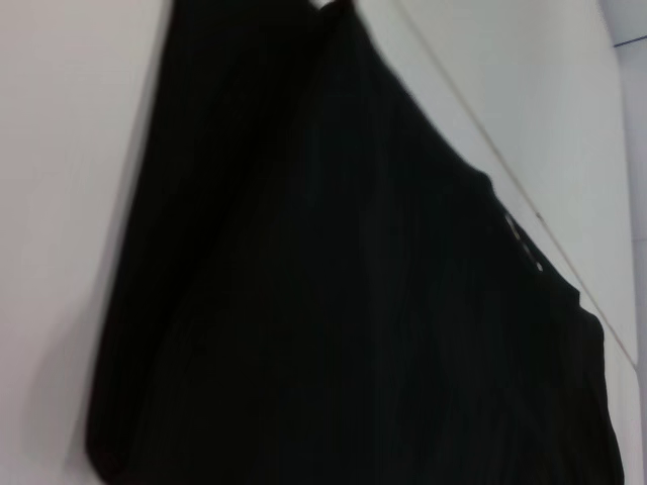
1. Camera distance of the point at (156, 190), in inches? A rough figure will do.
Around 8 inches.
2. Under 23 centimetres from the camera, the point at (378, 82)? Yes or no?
No.
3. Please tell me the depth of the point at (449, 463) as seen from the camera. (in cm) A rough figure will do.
Around 34 centimetres.
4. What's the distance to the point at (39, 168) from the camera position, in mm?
Around 172 millimetres.
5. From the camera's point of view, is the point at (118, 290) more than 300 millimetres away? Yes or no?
No.
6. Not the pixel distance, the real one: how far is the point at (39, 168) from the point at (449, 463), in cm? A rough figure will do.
Around 27 centimetres.
